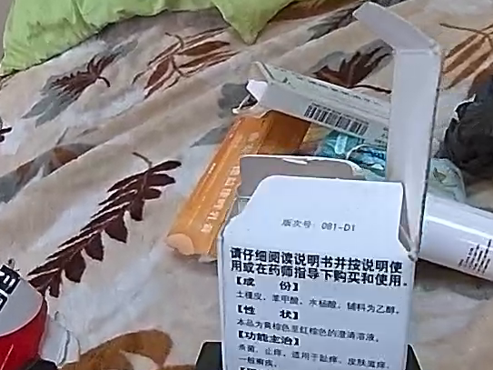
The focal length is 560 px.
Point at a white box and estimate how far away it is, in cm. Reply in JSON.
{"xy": [318, 311], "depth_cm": 9.4}
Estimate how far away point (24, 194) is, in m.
0.438
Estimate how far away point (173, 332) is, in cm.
28.9
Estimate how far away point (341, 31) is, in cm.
50.6
